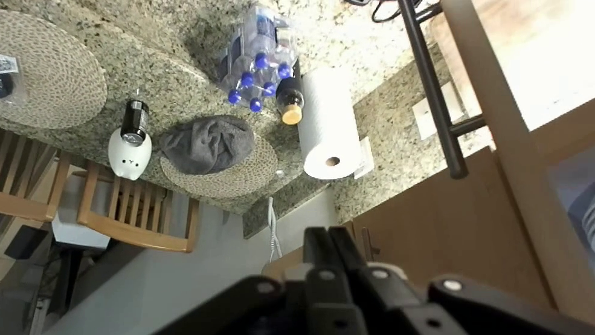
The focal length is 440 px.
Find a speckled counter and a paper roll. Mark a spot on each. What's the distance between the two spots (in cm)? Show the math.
Speckled counter: at (152, 64), depth: about 109.1 cm
Paper roll: at (331, 118), depth: about 116.1 cm
Gap in the image plane: about 46.9 cm
Depth gap = 116.1 - 109.1 = 7.0 cm
Total distance = sqrt(gap in the image plane^2 + depth gap^2) = sqrt(46.9^2 + 7.0^2) = 47.4 cm
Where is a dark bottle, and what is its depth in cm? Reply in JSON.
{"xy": [290, 89], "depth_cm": 110.6}
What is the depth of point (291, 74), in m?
1.077
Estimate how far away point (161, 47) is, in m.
1.088
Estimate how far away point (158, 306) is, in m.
2.054
